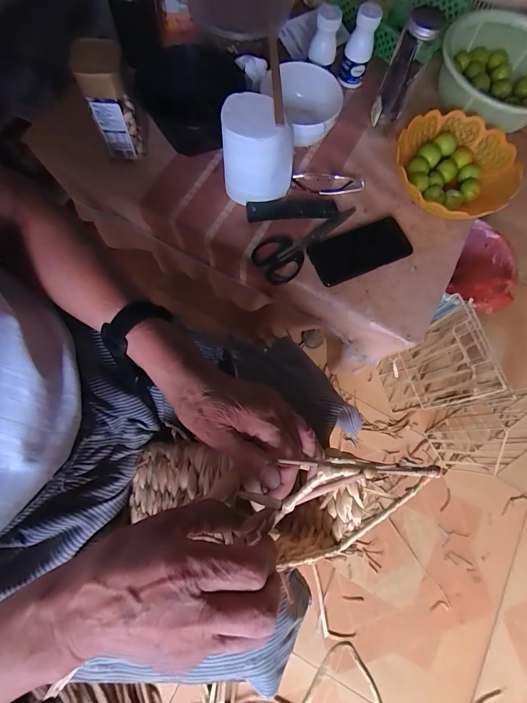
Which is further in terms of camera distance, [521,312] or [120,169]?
[521,312]

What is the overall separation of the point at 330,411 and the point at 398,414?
1.835 ft

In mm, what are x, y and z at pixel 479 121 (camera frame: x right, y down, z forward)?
(364, -387, 569)

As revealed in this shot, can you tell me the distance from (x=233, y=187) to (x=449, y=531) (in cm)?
93.6

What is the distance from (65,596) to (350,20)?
0.943 meters

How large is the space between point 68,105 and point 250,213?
437 mm

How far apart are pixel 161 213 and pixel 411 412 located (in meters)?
0.781

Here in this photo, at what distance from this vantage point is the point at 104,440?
1.314 ft

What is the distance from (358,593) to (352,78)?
3.573 feet

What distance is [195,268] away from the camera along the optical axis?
0.657 metres

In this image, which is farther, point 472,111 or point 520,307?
point 520,307

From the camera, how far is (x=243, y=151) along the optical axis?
1.510ft

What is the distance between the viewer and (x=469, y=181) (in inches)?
22.22

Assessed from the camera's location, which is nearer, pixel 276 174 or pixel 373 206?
pixel 276 174

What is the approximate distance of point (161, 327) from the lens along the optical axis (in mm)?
338

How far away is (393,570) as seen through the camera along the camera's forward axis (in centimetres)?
81.7

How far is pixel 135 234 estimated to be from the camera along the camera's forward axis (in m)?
0.662

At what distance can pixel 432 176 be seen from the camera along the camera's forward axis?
557 millimetres

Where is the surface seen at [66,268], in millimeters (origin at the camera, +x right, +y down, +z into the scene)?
(-198, -84, 336)

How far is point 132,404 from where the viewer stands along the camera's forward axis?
40.2cm

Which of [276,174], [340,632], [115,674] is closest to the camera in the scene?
[115,674]

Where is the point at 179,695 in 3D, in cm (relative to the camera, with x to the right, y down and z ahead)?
(-18.0, 73.6, 72.4)

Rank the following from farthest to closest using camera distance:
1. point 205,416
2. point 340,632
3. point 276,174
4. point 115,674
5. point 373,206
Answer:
point 340,632 > point 373,206 > point 276,174 > point 115,674 > point 205,416
